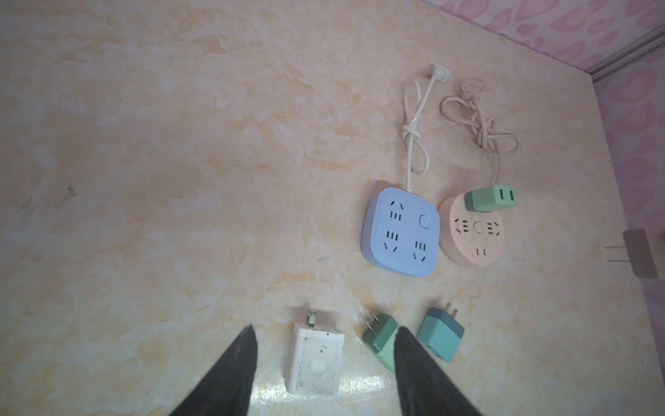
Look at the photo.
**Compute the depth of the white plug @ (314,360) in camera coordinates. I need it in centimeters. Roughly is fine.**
~24 cm

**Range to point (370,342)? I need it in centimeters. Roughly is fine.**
~27 cm

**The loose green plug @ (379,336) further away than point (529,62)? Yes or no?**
No

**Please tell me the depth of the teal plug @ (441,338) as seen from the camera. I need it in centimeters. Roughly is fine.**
~29 cm

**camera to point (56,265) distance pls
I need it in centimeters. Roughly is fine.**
~22 cm

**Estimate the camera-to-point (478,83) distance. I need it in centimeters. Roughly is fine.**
~40 cm

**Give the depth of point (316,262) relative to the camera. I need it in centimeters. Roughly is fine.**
~29 cm

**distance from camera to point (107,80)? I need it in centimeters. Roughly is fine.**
~26 cm

